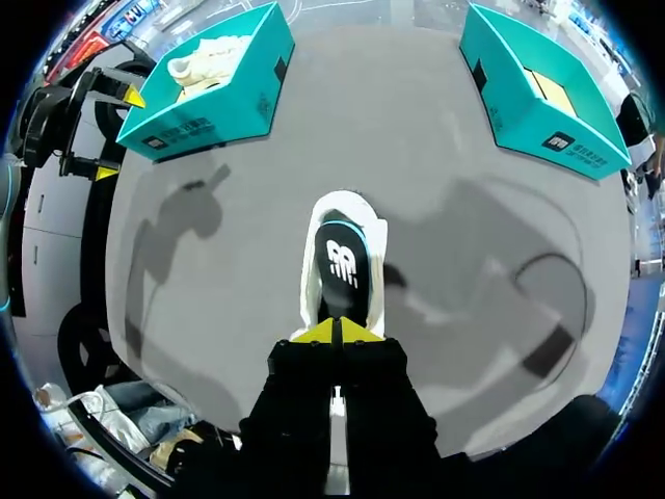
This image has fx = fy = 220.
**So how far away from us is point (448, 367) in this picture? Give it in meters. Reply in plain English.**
The estimated depth of point (448, 367) from the camera is 0.26 m.

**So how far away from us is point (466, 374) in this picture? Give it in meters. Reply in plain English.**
The estimated depth of point (466, 374) from the camera is 0.25 m.

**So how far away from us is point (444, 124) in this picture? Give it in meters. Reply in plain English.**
The estimated depth of point (444, 124) from the camera is 0.30 m.

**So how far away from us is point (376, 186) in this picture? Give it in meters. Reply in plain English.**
The estimated depth of point (376, 186) from the camera is 0.30 m.

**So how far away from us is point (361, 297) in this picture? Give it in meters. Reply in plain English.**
The estimated depth of point (361, 297) from the camera is 0.23 m.

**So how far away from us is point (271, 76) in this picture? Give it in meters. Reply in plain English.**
The estimated depth of point (271, 76) from the camera is 0.31 m.

